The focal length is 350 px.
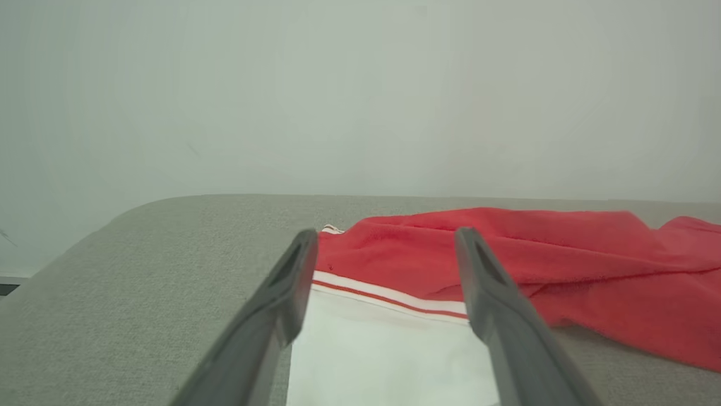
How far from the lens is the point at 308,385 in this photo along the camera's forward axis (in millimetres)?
210

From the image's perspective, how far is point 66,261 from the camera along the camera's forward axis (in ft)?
1.21

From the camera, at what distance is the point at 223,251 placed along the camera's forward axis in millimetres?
355

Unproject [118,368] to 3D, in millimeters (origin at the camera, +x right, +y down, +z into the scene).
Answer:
(-166, 114, 230)

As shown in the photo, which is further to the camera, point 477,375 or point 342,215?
point 342,215

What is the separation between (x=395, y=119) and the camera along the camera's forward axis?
0.60 meters

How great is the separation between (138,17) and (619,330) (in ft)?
2.44

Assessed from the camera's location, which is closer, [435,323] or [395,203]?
[435,323]

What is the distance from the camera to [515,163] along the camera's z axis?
615mm

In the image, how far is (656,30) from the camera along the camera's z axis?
20.32 inches

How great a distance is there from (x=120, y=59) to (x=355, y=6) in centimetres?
40.0

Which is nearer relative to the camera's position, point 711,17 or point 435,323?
point 435,323

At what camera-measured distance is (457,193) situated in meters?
0.65

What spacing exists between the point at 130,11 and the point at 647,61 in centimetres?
83.9

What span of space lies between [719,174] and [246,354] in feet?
2.92

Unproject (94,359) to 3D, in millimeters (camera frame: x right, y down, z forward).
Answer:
(-191, 111, 239)

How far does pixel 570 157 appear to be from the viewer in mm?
604
